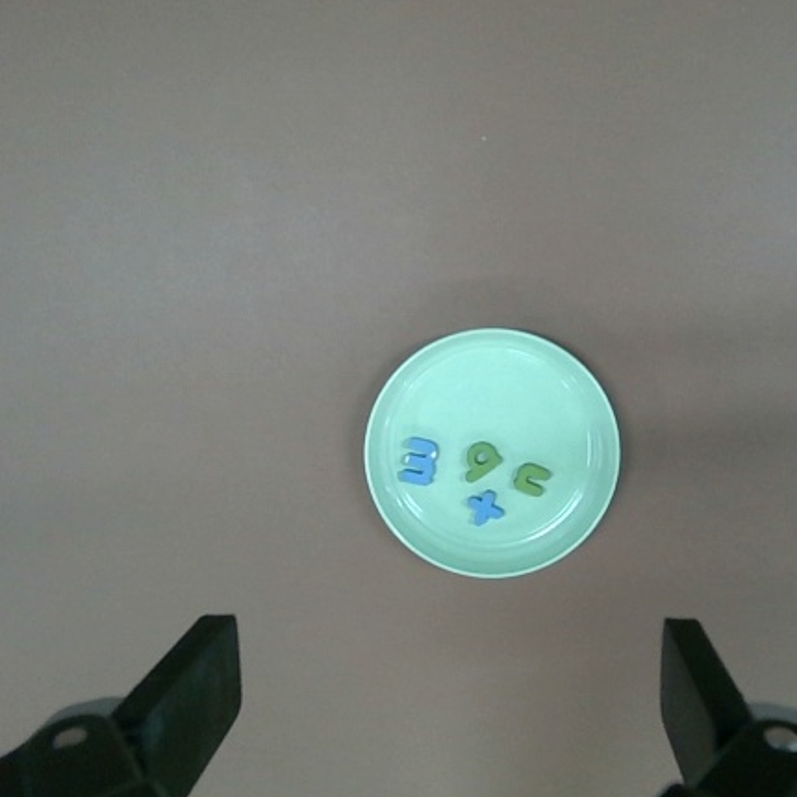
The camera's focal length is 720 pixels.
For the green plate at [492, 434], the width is 20.0 centimeters.
